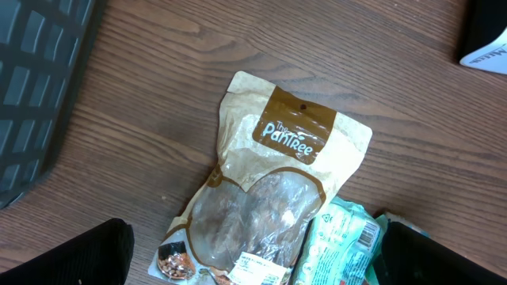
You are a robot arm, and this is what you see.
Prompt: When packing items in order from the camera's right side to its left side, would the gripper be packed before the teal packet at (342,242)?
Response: No.

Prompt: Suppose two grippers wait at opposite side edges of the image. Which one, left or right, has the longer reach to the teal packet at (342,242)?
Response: Left.

